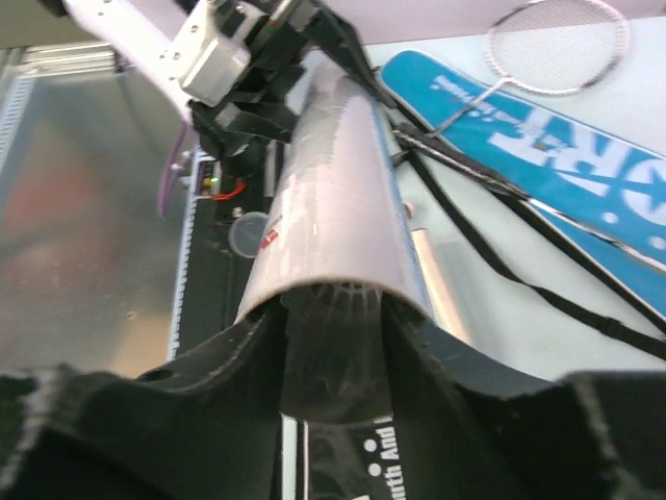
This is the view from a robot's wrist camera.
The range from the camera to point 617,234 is 20.5 inches.
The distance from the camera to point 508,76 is 25.5 inches.
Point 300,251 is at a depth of 5.0 inches.
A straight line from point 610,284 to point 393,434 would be 12.6 inches long.
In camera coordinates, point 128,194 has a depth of 24.9 inches.
